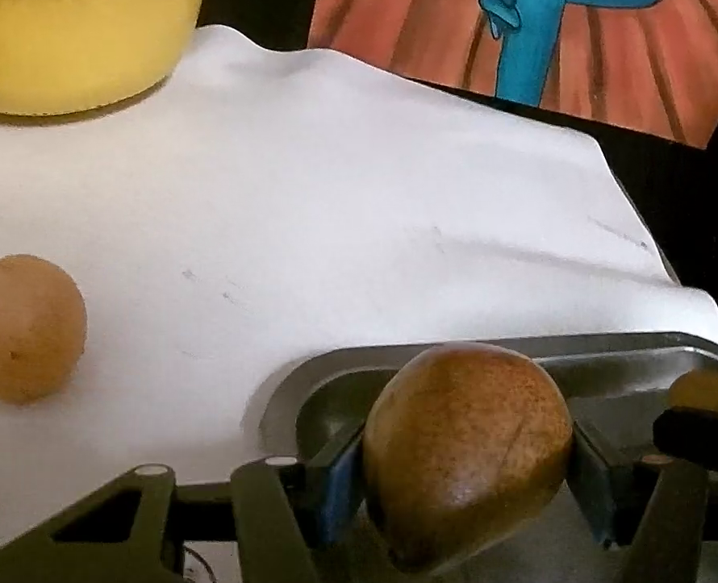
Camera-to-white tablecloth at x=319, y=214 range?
I'd say 29.0 cm.
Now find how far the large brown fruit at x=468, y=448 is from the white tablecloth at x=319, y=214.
They're about 19.2 cm apart.
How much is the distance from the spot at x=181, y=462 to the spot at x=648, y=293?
It's about 22.7 cm.
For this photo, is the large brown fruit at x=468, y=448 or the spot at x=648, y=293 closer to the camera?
The large brown fruit at x=468, y=448 is nearer.
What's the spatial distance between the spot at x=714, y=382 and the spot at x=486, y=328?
Close to 9.6 cm.
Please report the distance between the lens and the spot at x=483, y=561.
15.8 cm, roughly.
